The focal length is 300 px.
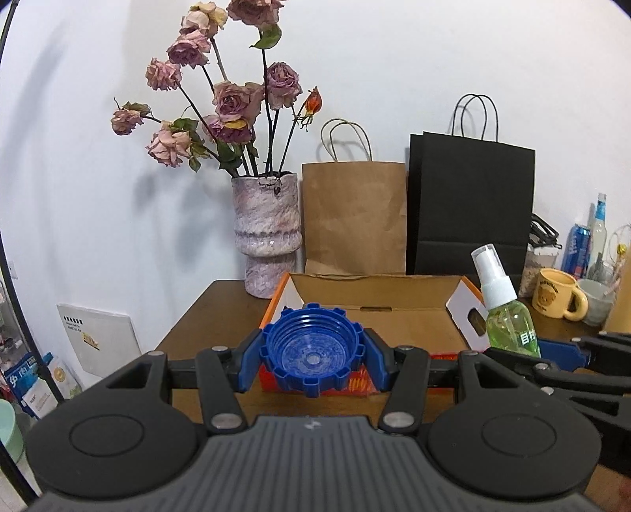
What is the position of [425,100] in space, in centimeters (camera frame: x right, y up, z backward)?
(23.8, 34.6, -52.6)

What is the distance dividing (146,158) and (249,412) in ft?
2.090

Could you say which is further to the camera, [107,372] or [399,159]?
[107,372]

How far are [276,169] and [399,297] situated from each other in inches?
14.41

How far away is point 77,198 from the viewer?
0.667 meters

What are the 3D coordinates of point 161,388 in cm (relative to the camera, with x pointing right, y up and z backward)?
(-4.5, -3.7, -7.2)

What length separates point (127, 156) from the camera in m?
0.617

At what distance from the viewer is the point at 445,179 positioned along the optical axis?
0.483 m

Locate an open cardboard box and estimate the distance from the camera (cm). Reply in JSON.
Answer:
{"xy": [379, 311], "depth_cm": 53.2}

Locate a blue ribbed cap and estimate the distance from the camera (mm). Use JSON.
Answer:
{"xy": [314, 349], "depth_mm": 147}

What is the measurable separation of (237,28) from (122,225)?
0.592m

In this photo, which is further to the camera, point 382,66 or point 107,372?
point 107,372

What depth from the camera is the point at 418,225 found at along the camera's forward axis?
513 mm

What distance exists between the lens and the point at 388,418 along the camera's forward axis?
0.061 meters

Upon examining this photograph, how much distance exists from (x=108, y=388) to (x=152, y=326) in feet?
2.837

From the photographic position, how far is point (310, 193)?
1.910 feet

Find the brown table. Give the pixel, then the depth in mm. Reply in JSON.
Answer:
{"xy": [209, 311], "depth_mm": 535}

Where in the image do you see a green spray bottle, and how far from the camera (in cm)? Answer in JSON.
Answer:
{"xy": [507, 311], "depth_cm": 15.1}

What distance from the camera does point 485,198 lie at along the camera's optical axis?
48.3 cm

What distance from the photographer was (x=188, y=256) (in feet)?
2.300

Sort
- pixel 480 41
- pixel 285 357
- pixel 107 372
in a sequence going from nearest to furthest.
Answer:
pixel 285 357
pixel 480 41
pixel 107 372
